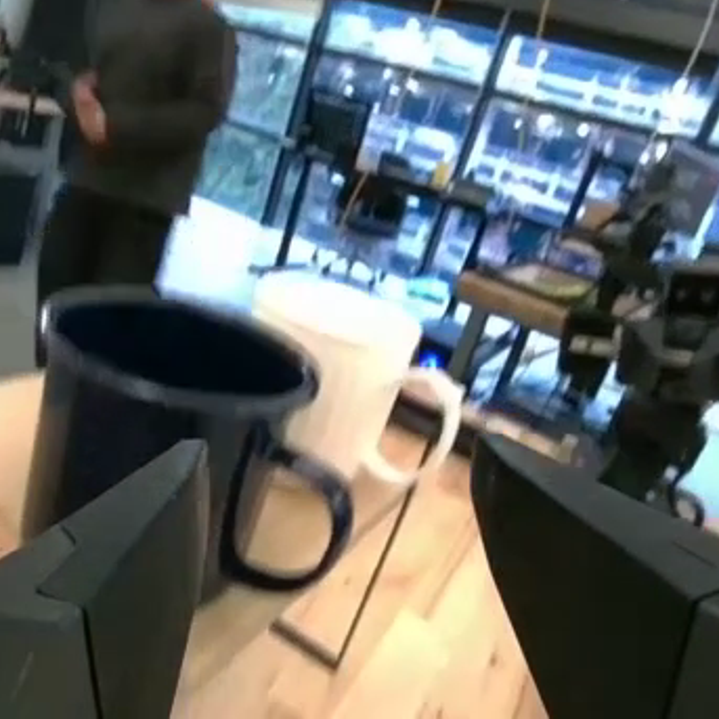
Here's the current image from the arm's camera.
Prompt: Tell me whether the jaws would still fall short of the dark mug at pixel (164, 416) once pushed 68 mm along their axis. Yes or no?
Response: Yes

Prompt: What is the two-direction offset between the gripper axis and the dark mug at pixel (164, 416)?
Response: 43 mm to the left and 33 mm down

